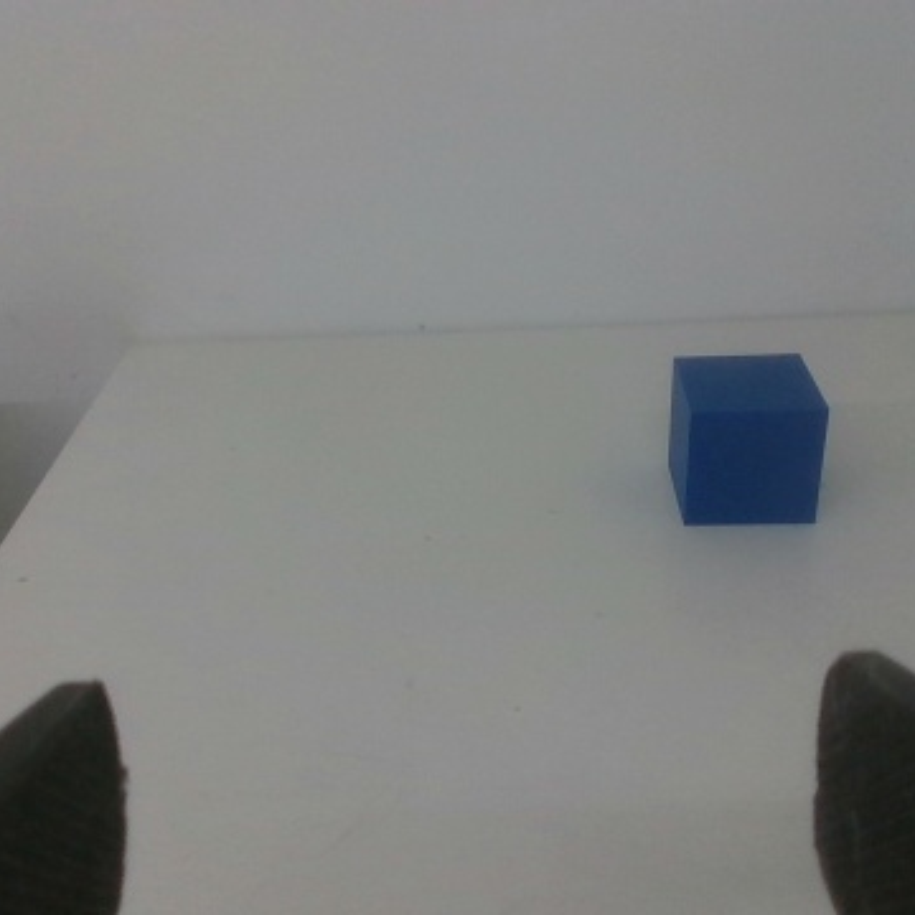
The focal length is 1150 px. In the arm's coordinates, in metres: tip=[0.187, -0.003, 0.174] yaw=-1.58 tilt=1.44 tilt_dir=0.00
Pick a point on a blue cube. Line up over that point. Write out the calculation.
Blue cube: pixel (745, 438)
Going straight down, the gripper lands: below the picture
Gap right in the picture ≈ 0.108 m
Gap up in the picture ≈ 0.303 m
Picture right, in the arm's axes = (cos(yaw), sin(yaw)) = (cos(-1.58), sin(-1.58)) = (-0.009, -1.000)
Picture up, in the arm's axes = (-sin(yaw), cos(yaw)) = (1.000, -0.009)
Move = gap right · picture right + gap up · picture up = 0.108 · (-0.009, -1.000) + 0.303 · (1.000, -0.009) = (0.302, -0.111) m
Goal = tip + move = (0.187, -0.003) + (0.302, -0.111) = (0.489, -0.114) m
Distance to move = √(0.302² + (-0.111)²) = 0.322 m
Lined up already (within 0.02 m)? 0.322 ≥ 0.02, so no
